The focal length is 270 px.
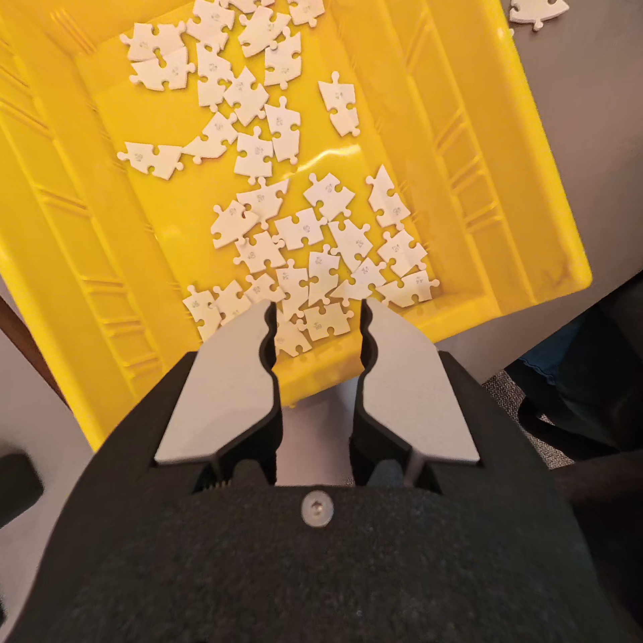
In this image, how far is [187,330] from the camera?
0.20m

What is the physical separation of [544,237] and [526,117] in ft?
0.15

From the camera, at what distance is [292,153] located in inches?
7.61

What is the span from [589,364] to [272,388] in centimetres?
39.6

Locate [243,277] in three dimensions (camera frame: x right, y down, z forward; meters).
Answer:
(-0.059, -0.033, 0.203)

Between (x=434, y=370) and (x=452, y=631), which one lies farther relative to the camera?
(x=434, y=370)

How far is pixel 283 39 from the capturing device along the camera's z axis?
0.633 feet

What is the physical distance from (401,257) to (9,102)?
0.751 feet

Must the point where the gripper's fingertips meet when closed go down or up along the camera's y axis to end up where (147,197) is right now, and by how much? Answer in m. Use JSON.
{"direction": "up", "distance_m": 0.082}

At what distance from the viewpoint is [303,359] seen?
0.619 feet

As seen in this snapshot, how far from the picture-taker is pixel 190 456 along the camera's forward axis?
2.41 inches

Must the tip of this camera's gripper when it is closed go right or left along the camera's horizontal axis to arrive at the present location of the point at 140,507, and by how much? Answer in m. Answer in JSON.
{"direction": "left", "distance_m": 0.034}

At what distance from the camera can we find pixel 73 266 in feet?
0.42

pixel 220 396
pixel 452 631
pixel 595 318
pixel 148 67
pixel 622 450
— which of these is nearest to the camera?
pixel 452 631

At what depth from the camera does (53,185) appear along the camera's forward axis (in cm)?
13.7

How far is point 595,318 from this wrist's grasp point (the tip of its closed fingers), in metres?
0.34

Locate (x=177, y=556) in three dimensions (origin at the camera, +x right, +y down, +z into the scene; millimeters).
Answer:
(-23, 38, 43)

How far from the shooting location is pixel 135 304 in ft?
0.52

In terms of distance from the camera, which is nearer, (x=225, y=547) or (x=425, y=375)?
(x=225, y=547)

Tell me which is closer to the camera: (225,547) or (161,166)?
(225,547)

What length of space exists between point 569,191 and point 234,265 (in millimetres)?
258

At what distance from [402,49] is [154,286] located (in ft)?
0.66

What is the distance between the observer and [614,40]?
7.68 inches

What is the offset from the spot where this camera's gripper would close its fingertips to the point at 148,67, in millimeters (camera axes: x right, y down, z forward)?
(-121, -170, 47)

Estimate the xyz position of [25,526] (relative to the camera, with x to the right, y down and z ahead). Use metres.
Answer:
(-0.257, 0.178, 0.234)

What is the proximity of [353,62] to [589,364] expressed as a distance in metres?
0.39

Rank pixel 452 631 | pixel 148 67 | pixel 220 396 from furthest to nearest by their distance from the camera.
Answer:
pixel 148 67 > pixel 220 396 > pixel 452 631
